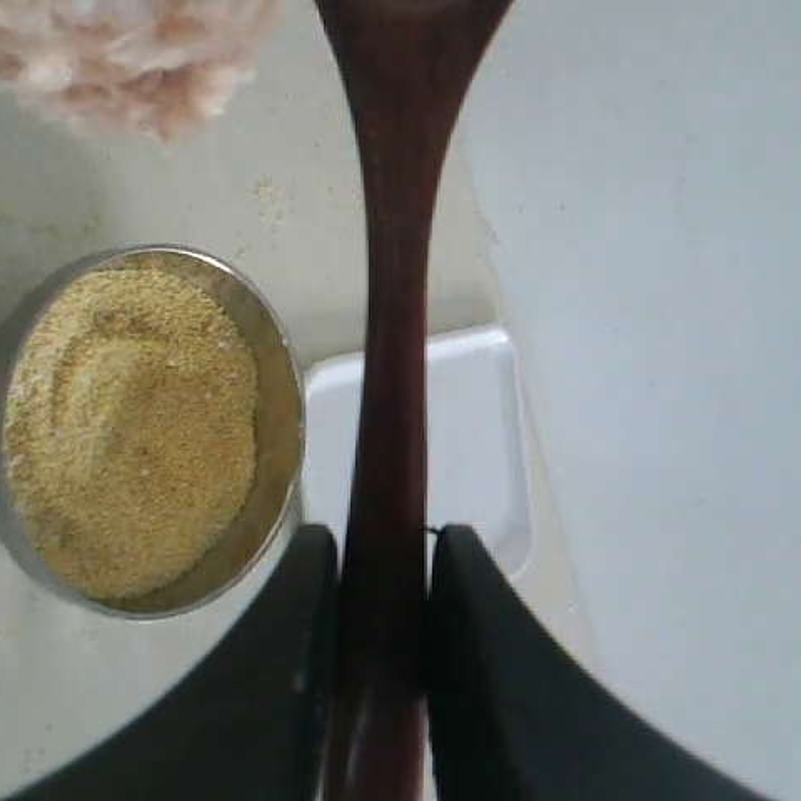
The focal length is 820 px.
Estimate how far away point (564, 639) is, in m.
0.727
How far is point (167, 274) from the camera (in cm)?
32.7
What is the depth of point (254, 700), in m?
0.073
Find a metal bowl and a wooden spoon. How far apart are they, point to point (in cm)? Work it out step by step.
Metal bowl: at (237, 549), depth: about 33.9 cm
Wooden spoon: at (409, 54), depth: about 11.5 cm
Gap in the image plane: about 13.6 cm
Depth gap = 33.9 - 11.5 = 22.4 cm
Straight-line distance = sqrt(gap in the image plane^2 + depth gap^2) = sqrt(13.6^2 + 22.4^2) = 26.2 cm
